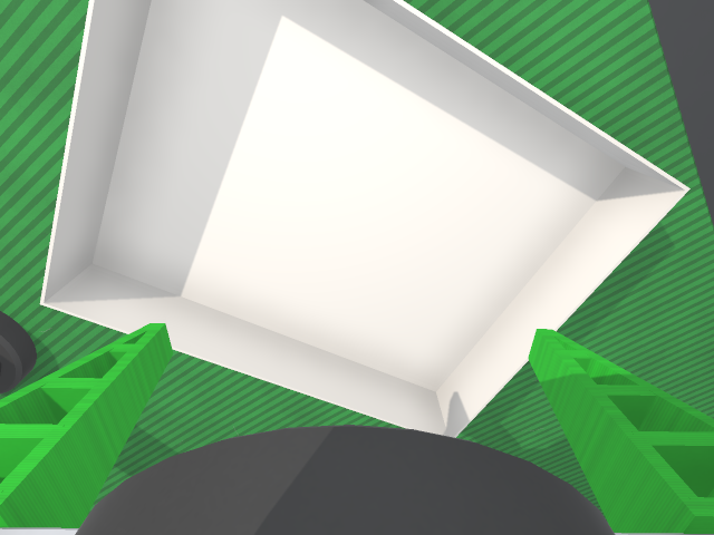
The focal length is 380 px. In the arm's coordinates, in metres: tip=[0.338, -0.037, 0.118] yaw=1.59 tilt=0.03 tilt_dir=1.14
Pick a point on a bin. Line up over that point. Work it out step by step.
Bin: pixel (334, 200)
Where the gripper would land: (347, 178)
Offset right in the picture ≈ -0.009 m
Offset up in the picture ≈ -0.016 m
Picture right, in the arm's axes = (cos(yaw), sin(yaw)) = (cos(1.59), sin(1.59)) = (-0.019, 1.000)
Picture up, in the arm's axes = (-sin(yaw), cos(yaw)) = (-1.000, -0.019)
Move = offset right × picture right + offset up × picture up = -0.009 × (-0.019, 1.000) + (-0.016) × (-1.000, -0.019) = (0.016, -0.009) m
New position = tip + move = (0.338, -0.037) + (0.016, -0.009) = (0.354, -0.046) m
Length of the move = √(0.016² + (-0.009)²) = 0.018 m
Lined up before moving (within 0.02 m)? 0.018 < 0.02, so yes
